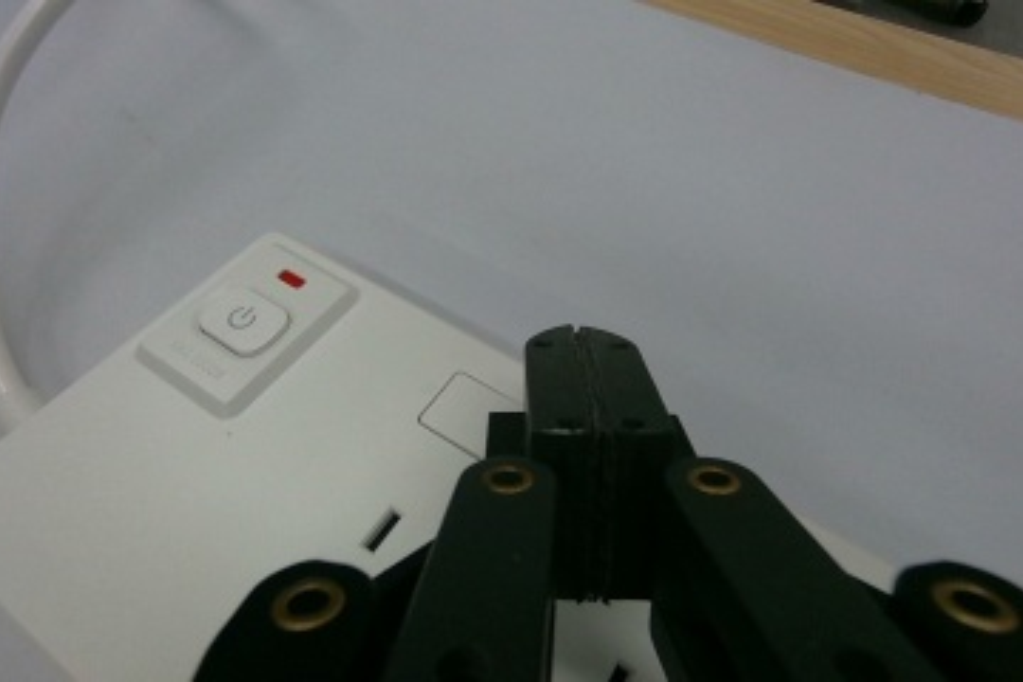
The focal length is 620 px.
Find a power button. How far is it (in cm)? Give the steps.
Location: (245, 319)
Endpoints: (225, 347), (260, 295)
Span in the image = √((260 - 225)² + (347 - 295)²) = 63 px
True span ≈ 1.3 cm
Distance from the camera = focal length · true span / span in the image = 620 · 1.3 / 63 = 12.8 cm
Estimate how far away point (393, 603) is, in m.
0.063
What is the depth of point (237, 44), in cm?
23.7
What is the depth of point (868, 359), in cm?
15.8
